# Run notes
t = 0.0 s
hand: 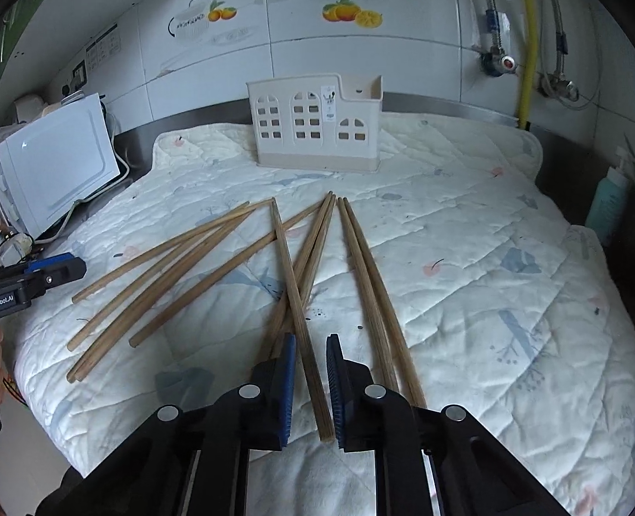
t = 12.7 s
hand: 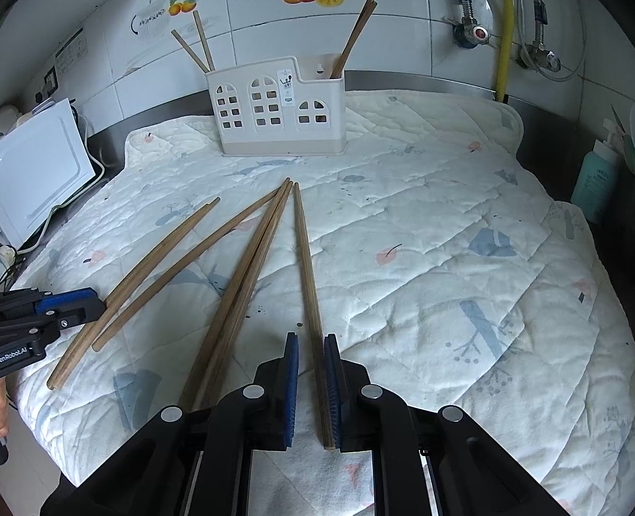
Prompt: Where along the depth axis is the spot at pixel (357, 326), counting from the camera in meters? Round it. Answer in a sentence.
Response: The camera is separated from the spot at pixel (357, 326) by 0.14 meters.

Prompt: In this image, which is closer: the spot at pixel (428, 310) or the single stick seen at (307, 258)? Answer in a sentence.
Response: From the camera's viewpoint, the closer of the spot at pixel (428, 310) and the single stick seen at (307, 258) is the spot at pixel (428, 310).

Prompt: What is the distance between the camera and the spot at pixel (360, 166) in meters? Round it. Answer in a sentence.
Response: In camera coordinates, the spot at pixel (360, 166) has a depth of 0.31 meters.

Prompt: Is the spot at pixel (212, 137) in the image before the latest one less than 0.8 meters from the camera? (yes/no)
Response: Yes

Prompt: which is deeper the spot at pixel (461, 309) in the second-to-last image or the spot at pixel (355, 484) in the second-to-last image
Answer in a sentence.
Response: Seen from the camera, of the spot at pixel (461, 309) in the second-to-last image and the spot at pixel (355, 484) in the second-to-last image the further one is the spot at pixel (461, 309) in the second-to-last image.

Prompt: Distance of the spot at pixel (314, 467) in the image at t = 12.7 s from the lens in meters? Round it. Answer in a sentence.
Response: The camera depth at the spot at pixel (314, 467) in the image at t = 12.7 s is 0.09 meters.

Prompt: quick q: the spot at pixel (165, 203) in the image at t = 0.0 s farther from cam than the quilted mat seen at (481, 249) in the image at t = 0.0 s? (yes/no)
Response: Yes

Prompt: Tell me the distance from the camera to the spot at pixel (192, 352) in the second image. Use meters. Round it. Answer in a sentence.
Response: The spot at pixel (192, 352) in the second image appears at a camera distance of 0.14 meters.

